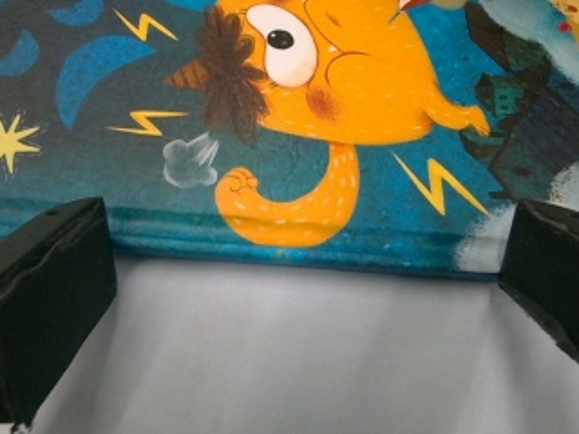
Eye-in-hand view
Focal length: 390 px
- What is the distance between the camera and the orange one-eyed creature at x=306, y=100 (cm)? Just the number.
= 10.1
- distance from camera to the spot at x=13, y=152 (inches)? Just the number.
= 3.5
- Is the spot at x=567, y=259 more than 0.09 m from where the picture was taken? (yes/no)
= no
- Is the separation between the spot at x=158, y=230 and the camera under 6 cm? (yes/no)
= no
